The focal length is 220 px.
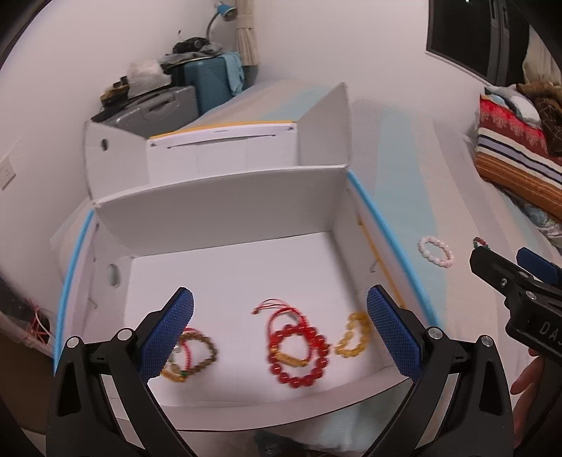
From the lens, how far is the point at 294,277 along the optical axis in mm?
286

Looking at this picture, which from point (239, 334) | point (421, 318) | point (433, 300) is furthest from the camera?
point (433, 300)

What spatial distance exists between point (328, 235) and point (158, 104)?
0.807 m

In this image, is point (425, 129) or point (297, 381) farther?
point (425, 129)

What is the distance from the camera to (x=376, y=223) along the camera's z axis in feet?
0.673

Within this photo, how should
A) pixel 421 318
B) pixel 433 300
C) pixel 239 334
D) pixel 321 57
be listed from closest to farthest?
1. pixel 421 318
2. pixel 239 334
3. pixel 433 300
4. pixel 321 57

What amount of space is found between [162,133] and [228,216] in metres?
0.693

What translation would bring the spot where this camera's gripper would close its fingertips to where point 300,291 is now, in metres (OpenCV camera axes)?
(0.027, 0.043, 0.141)

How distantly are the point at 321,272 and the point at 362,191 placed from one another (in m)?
0.126

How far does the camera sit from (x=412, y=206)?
40.7 centimetres

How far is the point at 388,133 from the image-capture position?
0.710m

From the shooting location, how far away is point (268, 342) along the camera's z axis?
226 millimetres

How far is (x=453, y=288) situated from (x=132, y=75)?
1151 millimetres

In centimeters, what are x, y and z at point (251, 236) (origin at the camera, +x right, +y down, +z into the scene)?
(-4.0, 0.7, 31.1)

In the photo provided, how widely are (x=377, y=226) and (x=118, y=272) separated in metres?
0.339

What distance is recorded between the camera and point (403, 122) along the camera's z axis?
814 mm

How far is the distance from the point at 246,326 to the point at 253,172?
0.180m

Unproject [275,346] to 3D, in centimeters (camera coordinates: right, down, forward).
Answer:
(-0.4, 12.9, 21.7)

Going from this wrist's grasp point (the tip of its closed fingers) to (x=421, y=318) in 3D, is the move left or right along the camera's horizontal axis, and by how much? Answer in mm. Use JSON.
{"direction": "right", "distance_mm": 121}

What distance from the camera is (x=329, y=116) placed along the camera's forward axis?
28.4cm

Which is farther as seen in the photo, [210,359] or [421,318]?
[210,359]

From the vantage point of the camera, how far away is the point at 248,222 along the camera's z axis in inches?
11.38

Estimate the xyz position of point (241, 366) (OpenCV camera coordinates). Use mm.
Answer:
(-42, 152, 206)

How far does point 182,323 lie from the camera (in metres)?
0.091

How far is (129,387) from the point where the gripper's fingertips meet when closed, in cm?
10.2

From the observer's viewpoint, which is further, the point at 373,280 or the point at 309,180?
the point at 309,180

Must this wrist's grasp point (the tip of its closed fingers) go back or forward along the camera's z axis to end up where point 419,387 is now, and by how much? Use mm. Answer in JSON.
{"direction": "back", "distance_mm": 91}
